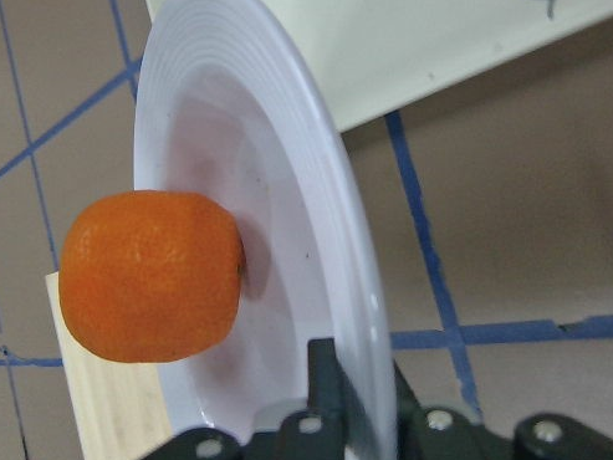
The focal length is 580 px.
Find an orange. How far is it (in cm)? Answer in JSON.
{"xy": [152, 260], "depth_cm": 22.5}
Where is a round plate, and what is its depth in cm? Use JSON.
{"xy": [235, 129], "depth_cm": 20.3}
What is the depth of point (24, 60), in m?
0.690
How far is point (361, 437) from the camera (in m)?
0.127
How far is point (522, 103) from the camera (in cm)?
25.9
